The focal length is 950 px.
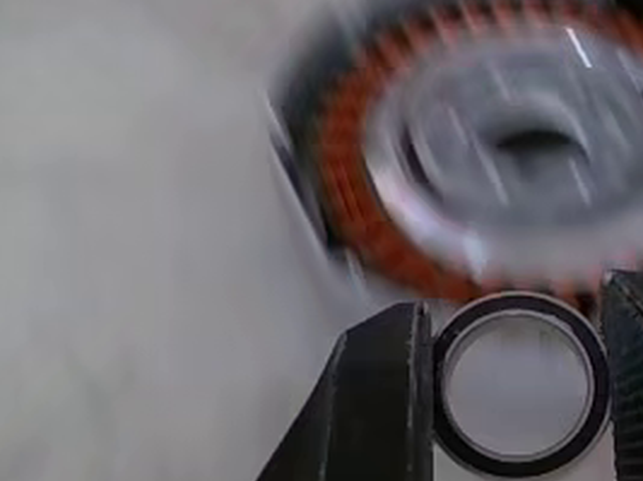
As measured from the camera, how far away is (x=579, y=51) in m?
0.177

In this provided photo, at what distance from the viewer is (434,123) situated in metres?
0.173

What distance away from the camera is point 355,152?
0.568 feet

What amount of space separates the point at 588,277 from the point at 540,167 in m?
0.023

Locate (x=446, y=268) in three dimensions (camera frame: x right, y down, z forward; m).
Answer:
(0.021, 0.005, 0.157)

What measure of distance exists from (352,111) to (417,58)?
0.018 m

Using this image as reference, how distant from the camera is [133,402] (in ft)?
0.561

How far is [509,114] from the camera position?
0.564ft

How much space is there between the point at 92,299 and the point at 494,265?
7.9 cm

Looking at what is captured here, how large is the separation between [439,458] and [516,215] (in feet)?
0.139

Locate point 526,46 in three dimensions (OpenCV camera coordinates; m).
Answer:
(0.040, -0.037, 0.181)

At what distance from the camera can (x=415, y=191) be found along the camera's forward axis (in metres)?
0.165

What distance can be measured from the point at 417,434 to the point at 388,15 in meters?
0.136

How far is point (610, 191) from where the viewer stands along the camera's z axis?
157 mm

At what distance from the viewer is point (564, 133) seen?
167 mm

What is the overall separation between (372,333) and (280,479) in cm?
1.9

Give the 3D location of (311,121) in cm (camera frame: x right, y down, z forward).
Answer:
(-0.1, -2.2, 18.0)

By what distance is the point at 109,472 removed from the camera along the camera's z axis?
0.538ft
